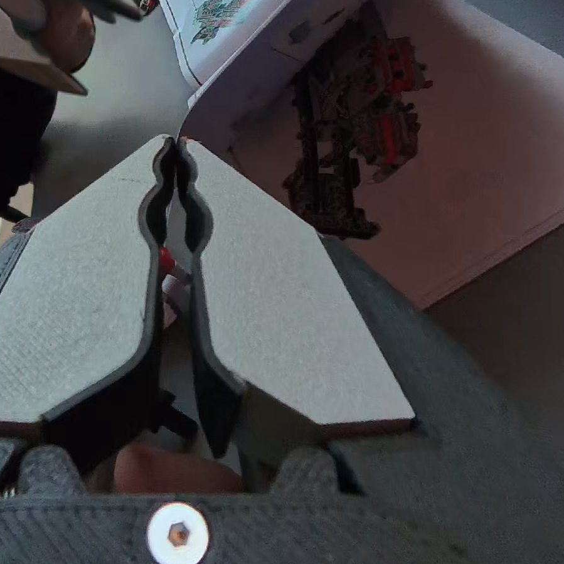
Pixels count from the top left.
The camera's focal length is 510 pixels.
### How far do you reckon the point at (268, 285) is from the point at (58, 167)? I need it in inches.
16.2 inches.

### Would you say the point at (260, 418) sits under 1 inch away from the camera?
No.

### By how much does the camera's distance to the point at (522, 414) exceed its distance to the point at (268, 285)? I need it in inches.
2.7 inches.

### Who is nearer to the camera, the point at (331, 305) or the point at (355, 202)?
The point at (331, 305).

